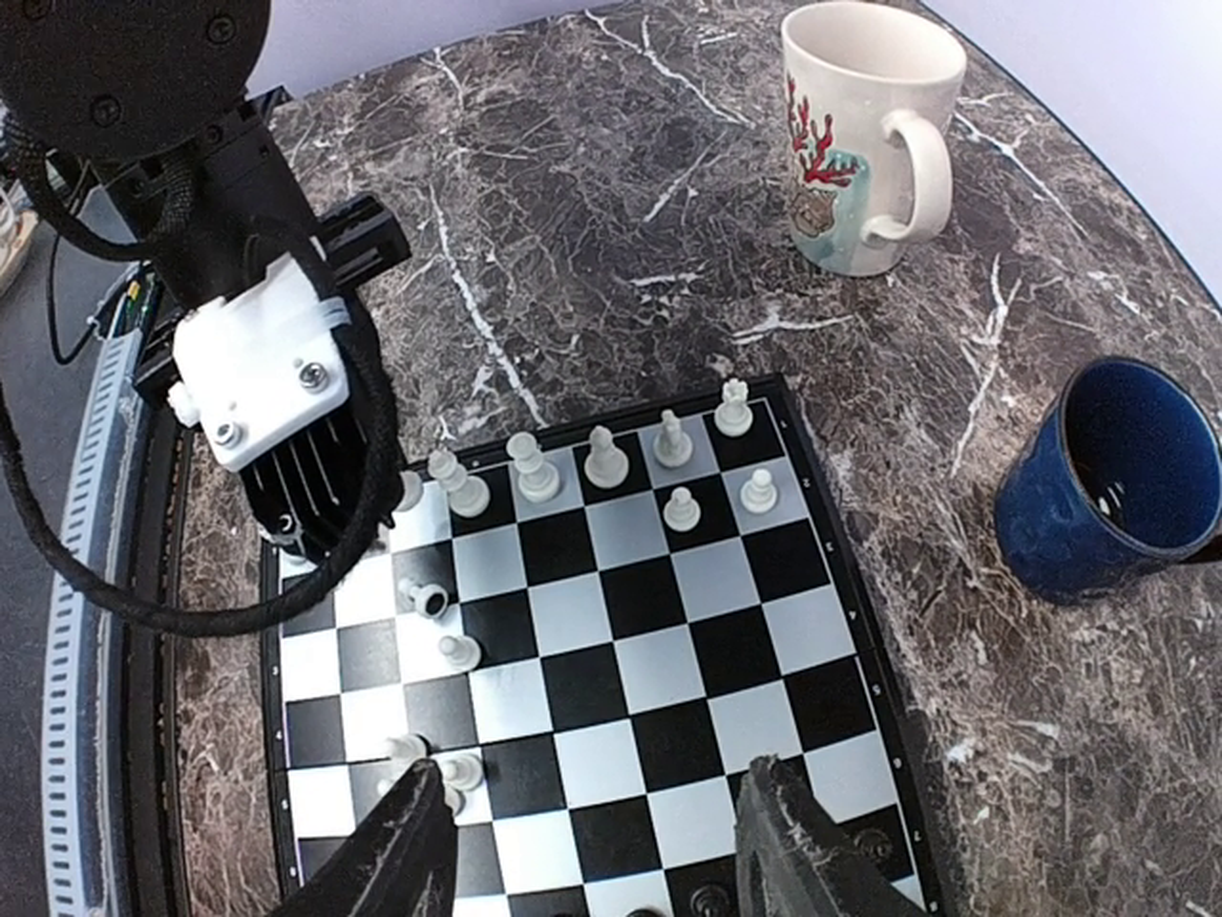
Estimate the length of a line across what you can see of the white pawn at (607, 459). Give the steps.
True span ≈ 2.3 cm
Edge pixels: (602, 488), (612, 437)
Apparent span = √((612 − 602)² + (488 − 437)²) = 52 px
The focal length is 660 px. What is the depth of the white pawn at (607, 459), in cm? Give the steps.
Depth = focal length × true span / apparent span = 660 × 2.3 / 52 = 29.2 cm
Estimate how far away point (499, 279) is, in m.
0.393
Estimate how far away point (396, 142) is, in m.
0.496
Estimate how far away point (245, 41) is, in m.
0.097
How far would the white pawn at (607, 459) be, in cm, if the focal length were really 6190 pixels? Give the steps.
Depth = focal length × true span / apparent span = 6190 × 2.3 / 52 = 273.8 cm
